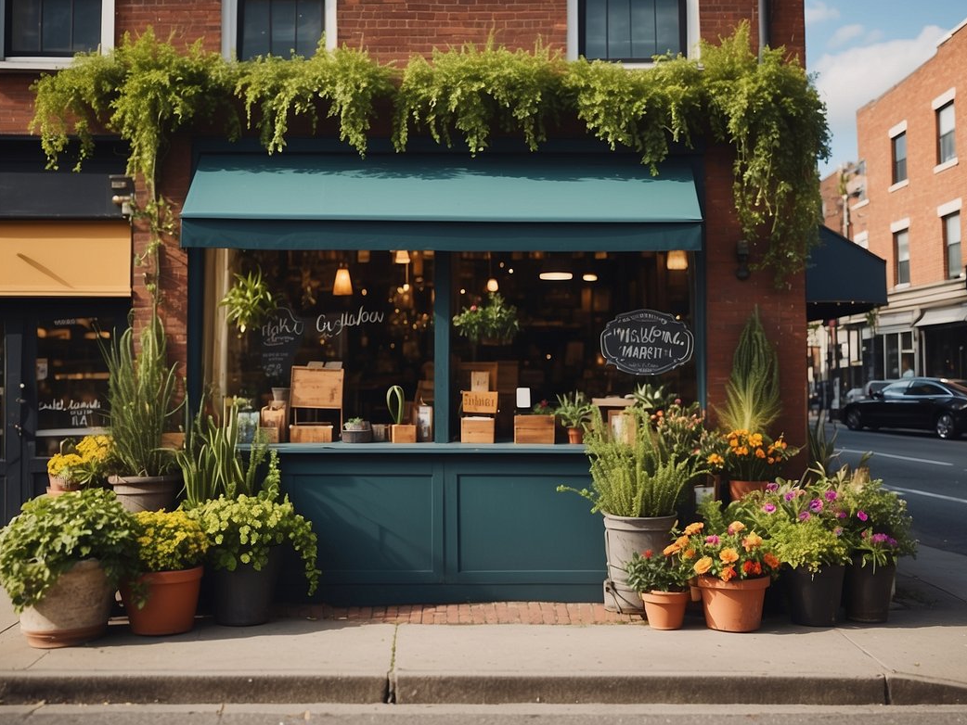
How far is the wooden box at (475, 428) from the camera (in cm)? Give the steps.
Opposite edges: (460, 430), (495, 430)
Physical span ≈ 29.7 cm
Span in pixels = 495 − 460 = 35 px
Focal length ≈ 920 px
Distance = focal length × physical span / span in pixels = 920 × 29.7 / 35 = 780.7 cm
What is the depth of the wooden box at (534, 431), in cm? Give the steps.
Opposite edges: (513, 428), (555, 428)
Physical span ≈ 35.9 cm
Span in pixels = 555 − 513 = 42 px
Distance = focal length × physical span / span in pixels = 920 × 35.9 / 42 = 786.4 cm
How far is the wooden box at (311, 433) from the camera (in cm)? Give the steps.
Opposite edges: (289, 433), (333, 433)
Physical span ≈ 37.3 cm
Span in pixels = 333 − 289 = 44 px
Distance = focal length × physical span / span in pixels = 920 × 37.3 / 44 = 779.9 cm
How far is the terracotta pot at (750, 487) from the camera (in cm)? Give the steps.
Opposite edges: (729, 482), (769, 482)
Physical span ≈ 32.0 cm
Span in pixels = 769 − 729 = 40 px
Distance = focal length × physical span / span in pixels = 920 × 32.0 / 40 = 736.0 cm
